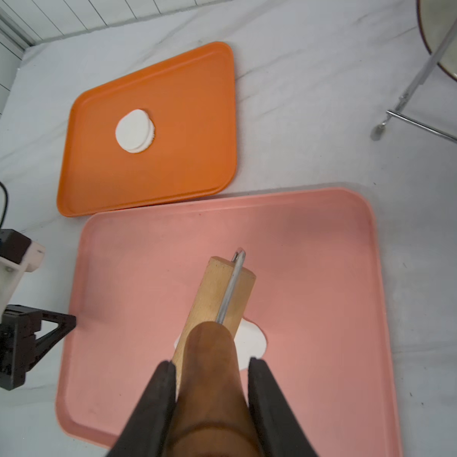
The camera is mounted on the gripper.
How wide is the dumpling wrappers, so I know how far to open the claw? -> It's about 6.4 centimeters across.
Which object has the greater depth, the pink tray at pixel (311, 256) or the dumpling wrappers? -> The more distant is the dumpling wrappers.
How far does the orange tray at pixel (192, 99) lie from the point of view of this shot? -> That's 38.5 centimeters.
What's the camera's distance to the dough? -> 27.1 centimeters.
